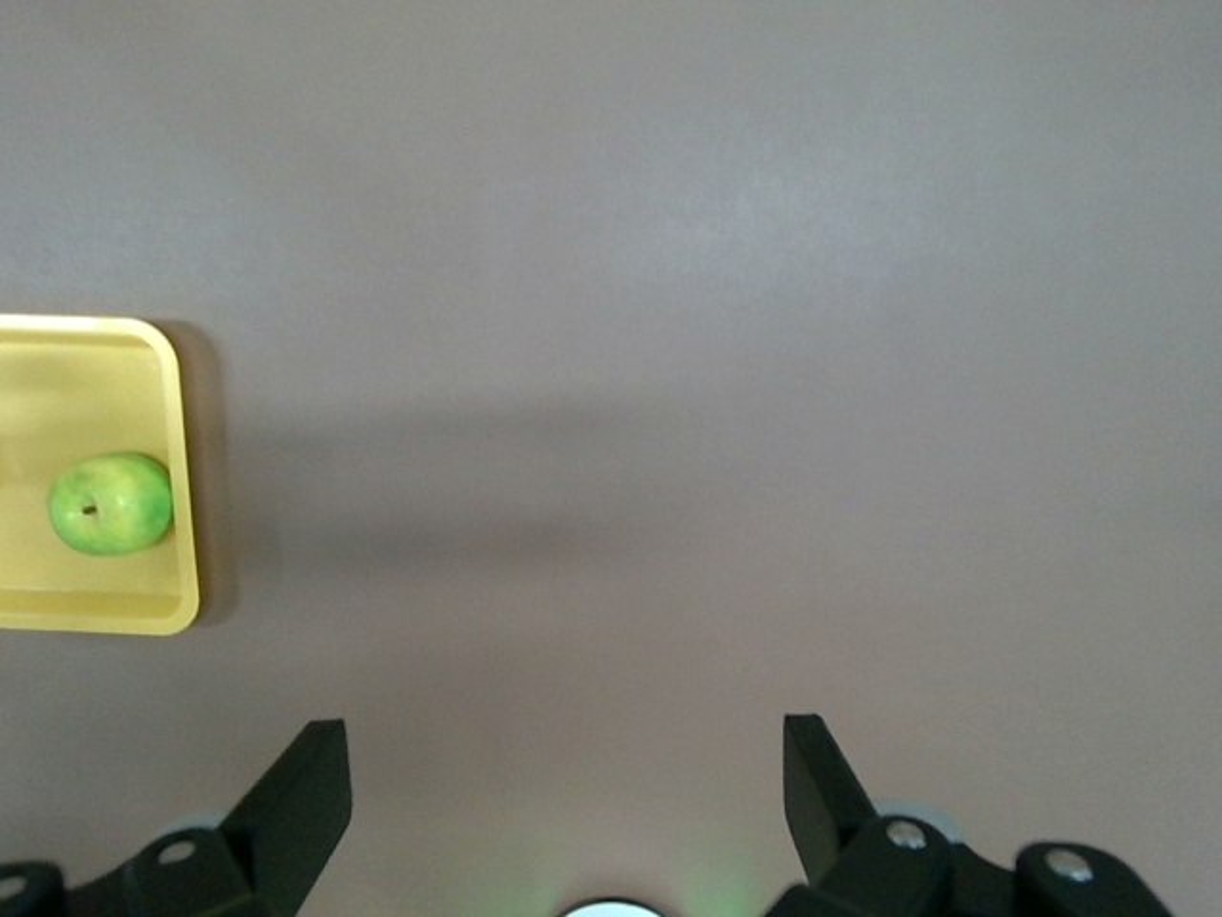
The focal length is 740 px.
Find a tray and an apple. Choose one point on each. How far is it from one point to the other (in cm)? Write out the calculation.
Tray: pixel (90, 386), depth ≈ 60.6 cm
Apple: pixel (111, 501), depth ≈ 55.7 cm
Offset in the image plane ≈ 10.5 cm
Depth offset = 60.6 - 55.7 = 4.9 cm
Straight-line distance = sqrt(offset in the image plane^2 + depth offset^2) = sqrt(10.5^2 + 4.9^2) = 11.6 cm
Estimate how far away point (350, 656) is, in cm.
65.0
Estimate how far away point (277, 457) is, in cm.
61.5
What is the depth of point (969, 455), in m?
0.584
